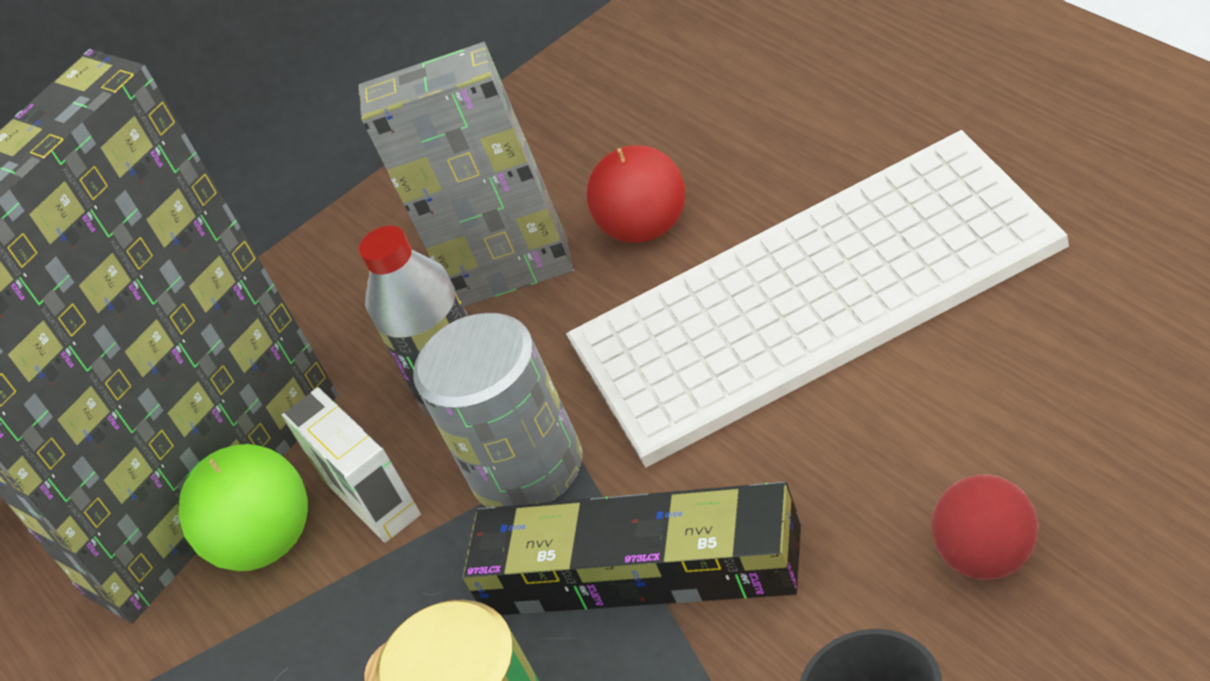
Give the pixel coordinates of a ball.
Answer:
(984,527)

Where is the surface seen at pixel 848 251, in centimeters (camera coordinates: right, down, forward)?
(15.7, -5.7, 118.6)

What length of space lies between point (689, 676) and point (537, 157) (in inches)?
19.32

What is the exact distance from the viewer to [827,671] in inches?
34.70

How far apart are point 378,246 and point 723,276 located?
0.754 feet

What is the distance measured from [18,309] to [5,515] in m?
0.29

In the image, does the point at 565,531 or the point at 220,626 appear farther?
the point at 220,626

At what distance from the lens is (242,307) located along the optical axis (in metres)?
1.17

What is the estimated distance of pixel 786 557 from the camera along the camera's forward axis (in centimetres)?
101.4

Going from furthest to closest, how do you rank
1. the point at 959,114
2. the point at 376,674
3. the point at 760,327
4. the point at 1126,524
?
1. the point at 959,114
2. the point at 760,327
3. the point at 1126,524
4. the point at 376,674

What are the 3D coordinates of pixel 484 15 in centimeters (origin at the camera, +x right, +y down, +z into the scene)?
(-10.2, -27.5, 155.4)

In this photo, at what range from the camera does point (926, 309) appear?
3.740ft

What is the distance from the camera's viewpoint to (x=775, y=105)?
1334mm

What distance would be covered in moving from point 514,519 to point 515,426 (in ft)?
0.18

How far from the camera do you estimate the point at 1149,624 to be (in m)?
0.96

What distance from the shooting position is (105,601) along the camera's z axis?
1.17 meters

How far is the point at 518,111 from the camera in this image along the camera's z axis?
55.90 inches

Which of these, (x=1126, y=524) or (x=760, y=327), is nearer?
(x=1126, y=524)
